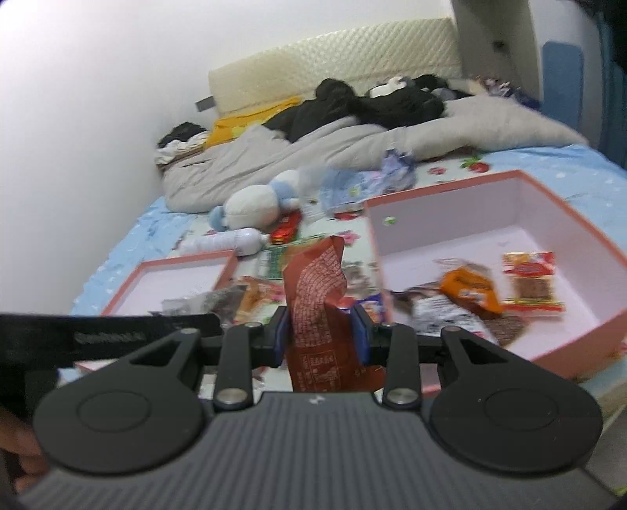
Prompt: What's the distance from my viewpoint to the pink box near x=509, y=235, in inches?
Response: 18.2 inches

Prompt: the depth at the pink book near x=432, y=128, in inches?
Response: not found

Prompt: Depth to the red-brown packet near x=317, y=297, please. [inches]
Response: 5.2 inches

